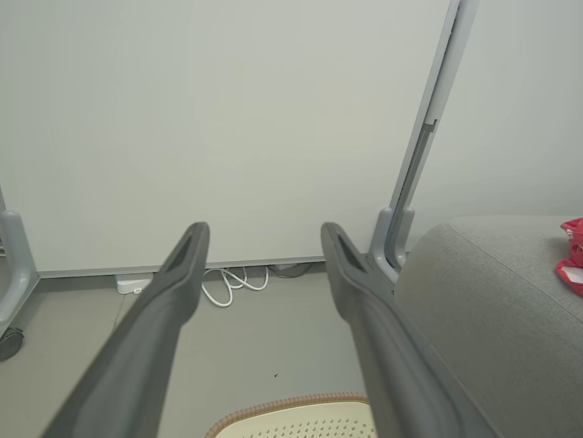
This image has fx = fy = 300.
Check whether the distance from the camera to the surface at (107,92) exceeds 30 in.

No.

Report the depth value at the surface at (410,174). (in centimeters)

86.1

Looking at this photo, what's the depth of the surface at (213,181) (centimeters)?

69.8

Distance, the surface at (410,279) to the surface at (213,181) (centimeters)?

49.8

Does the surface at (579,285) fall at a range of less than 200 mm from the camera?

No.

